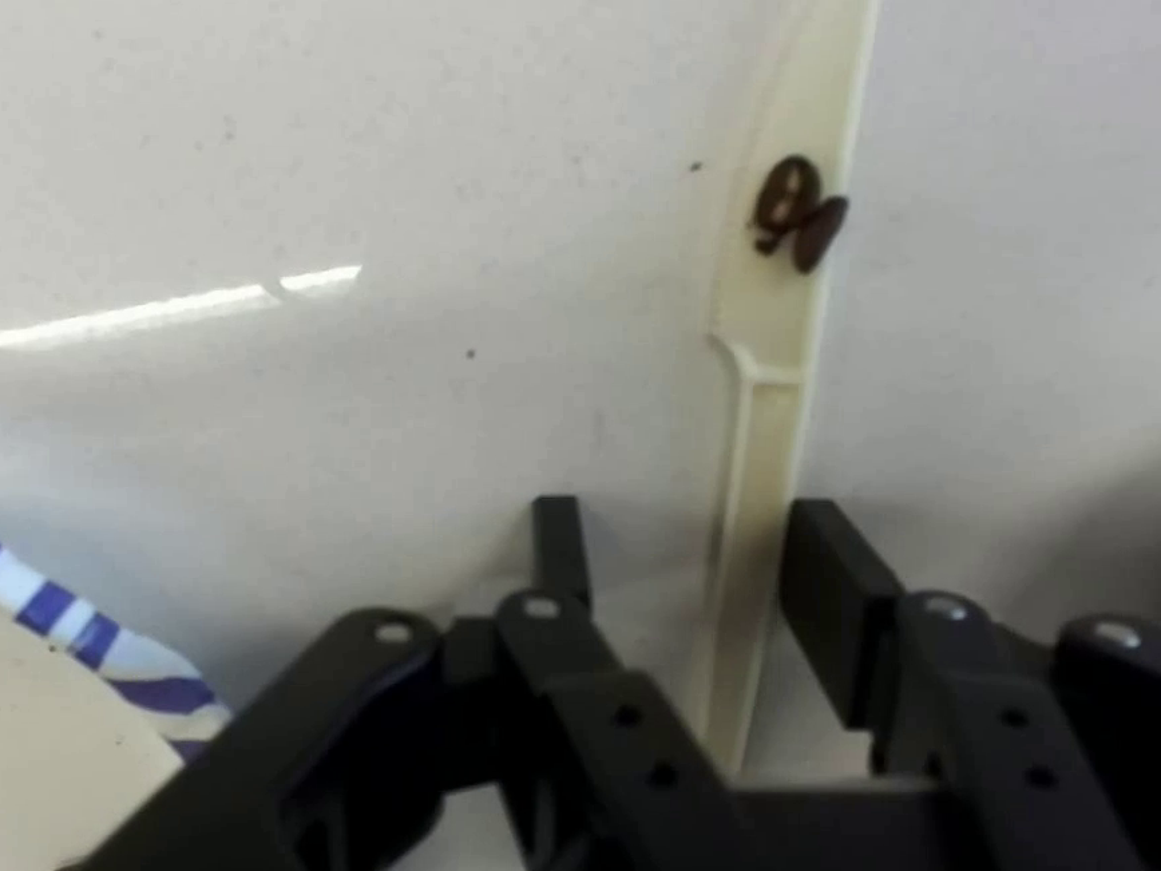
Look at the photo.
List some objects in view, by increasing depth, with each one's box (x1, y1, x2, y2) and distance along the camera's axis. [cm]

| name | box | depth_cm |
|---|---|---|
| brown bean | [752, 155, 821, 237] | 14.8 |
| brown bean | [792, 197, 848, 274] | 14.9 |

